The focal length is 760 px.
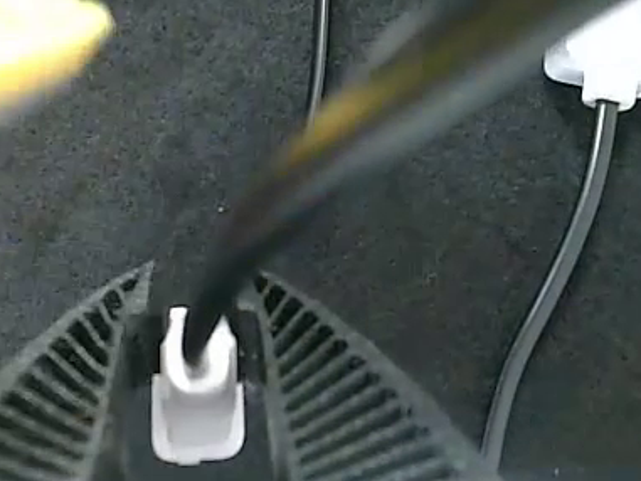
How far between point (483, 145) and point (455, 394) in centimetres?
6.1

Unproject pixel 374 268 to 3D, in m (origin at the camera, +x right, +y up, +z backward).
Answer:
(0.013, -0.007, -0.187)

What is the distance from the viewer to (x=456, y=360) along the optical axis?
184 mm

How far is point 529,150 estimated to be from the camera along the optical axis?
0.641 feet

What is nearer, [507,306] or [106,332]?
[106,332]

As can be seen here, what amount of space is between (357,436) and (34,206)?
0.408 ft

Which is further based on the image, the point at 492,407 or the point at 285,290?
the point at 492,407

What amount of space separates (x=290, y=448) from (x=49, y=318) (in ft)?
0.358

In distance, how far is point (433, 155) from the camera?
19.4cm

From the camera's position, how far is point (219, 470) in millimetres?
176

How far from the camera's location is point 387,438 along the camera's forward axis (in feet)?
0.304

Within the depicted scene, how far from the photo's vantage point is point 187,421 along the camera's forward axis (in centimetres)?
12.2

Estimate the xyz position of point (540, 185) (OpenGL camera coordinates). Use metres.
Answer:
(0.054, 0.014, -0.194)

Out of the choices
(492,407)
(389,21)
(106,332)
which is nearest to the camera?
(106,332)

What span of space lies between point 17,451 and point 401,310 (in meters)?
0.112

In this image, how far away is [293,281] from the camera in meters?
0.185

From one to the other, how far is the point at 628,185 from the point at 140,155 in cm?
12.1

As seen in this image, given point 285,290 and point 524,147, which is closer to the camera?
point 285,290

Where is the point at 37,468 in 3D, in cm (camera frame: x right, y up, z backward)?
(-3.2, -2.6, -8.6)

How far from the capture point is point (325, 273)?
187mm

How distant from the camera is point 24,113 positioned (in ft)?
0.626

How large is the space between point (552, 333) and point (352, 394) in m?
0.100

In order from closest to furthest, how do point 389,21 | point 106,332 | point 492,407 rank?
point 106,332
point 492,407
point 389,21
